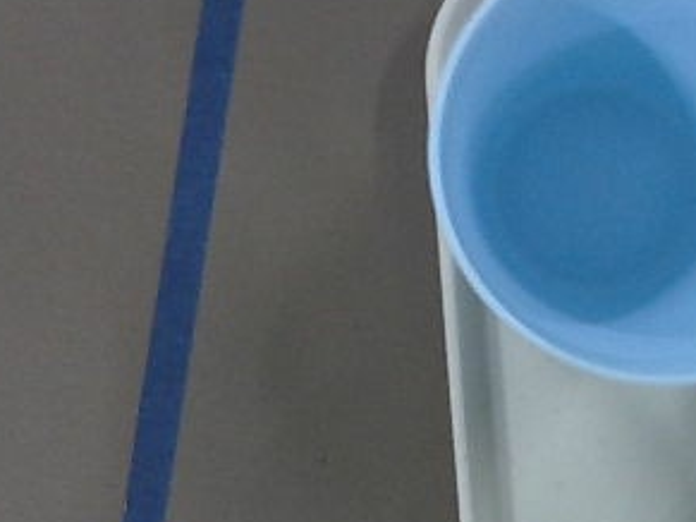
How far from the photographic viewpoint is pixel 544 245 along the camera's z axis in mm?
256

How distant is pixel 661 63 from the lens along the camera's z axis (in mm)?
223

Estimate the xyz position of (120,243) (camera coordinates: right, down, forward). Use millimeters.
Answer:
(-53, -4, 269)

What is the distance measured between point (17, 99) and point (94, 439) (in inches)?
3.22

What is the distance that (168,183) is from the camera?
10.55 inches

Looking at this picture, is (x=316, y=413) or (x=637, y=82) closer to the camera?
(x=637, y=82)

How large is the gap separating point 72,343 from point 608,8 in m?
0.146

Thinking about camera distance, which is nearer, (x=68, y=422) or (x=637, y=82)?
(x=637, y=82)

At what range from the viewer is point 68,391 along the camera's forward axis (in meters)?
0.269

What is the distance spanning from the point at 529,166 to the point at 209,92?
0.078 m

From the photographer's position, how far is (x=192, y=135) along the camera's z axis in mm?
268

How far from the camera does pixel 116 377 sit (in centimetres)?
26.8

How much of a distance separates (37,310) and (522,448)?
0.118 m

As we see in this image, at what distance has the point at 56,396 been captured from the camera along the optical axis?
26.9cm

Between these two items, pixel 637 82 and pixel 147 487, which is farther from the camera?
pixel 147 487

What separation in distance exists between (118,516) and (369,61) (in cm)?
12.2

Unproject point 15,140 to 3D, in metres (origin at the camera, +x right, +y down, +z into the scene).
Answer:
(-0.078, -0.028, 0.271)

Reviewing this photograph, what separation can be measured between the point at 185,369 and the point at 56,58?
0.079 metres

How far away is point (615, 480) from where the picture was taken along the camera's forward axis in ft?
0.842

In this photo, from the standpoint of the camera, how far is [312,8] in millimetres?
266

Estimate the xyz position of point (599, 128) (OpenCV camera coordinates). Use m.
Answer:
(0.058, -0.031, 0.255)
